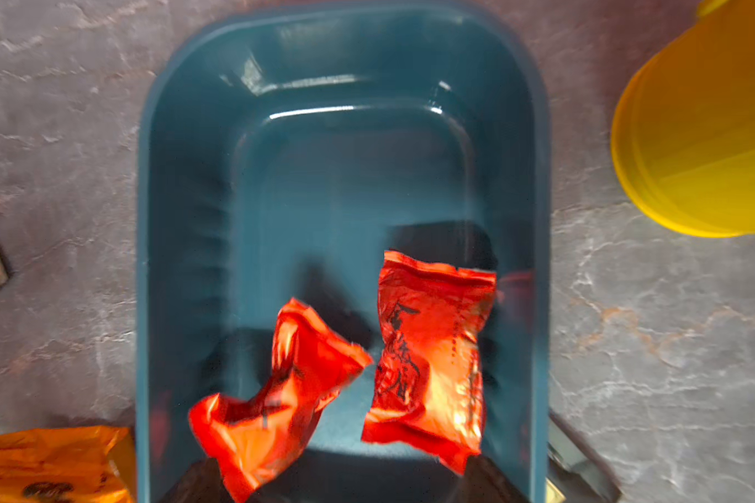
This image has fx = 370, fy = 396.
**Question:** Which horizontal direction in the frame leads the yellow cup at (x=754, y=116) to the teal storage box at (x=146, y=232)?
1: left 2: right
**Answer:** 1

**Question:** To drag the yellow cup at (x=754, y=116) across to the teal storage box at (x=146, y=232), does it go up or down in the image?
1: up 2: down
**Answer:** 2

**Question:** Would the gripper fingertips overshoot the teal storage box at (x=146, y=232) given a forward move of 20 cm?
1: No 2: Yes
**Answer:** 2

